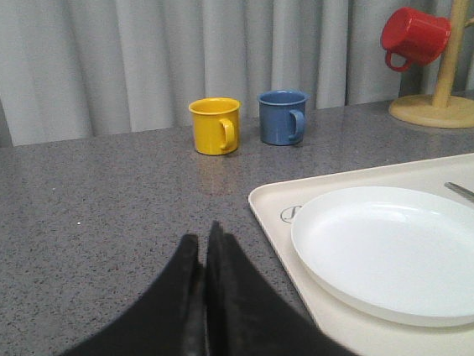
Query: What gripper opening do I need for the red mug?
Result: about 93 mm
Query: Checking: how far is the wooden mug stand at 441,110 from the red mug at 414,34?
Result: about 156 mm
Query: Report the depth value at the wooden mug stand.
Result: about 696 mm
